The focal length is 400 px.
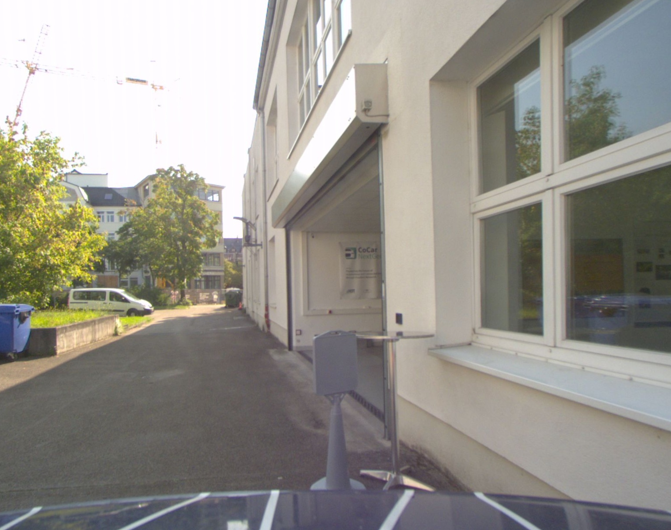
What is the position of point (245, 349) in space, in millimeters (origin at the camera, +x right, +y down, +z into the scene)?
(-2660, 2446, 11095)

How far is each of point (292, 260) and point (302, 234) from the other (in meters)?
0.73

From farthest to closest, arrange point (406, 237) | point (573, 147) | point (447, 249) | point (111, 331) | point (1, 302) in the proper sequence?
point (111, 331), point (1, 302), point (406, 237), point (447, 249), point (573, 147)

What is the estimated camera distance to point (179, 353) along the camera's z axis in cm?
1044

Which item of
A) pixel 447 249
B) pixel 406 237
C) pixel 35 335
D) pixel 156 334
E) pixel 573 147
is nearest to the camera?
pixel 573 147

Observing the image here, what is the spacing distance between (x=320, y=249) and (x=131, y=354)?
233 inches

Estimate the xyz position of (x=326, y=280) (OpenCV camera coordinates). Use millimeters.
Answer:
(-302, 427, 10350)

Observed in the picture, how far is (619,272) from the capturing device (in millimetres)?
4694

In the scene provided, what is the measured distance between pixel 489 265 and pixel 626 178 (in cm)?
130

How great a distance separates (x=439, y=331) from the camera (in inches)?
124

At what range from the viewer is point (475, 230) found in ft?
10.9

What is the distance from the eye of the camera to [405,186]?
370cm

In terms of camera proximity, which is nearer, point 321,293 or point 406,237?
point 406,237

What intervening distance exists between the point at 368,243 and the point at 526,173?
21.0ft

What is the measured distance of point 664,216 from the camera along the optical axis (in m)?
4.90

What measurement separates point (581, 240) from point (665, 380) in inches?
127

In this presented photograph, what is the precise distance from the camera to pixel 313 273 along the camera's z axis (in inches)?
406

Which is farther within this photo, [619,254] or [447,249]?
[619,254]

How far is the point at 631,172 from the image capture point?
7.10ft

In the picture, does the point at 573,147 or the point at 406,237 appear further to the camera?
the point at 406,237

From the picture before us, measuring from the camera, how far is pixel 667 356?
4776 mm

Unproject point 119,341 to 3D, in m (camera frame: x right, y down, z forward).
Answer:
(-7.81, 2.72, 13.12)

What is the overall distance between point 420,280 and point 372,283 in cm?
728
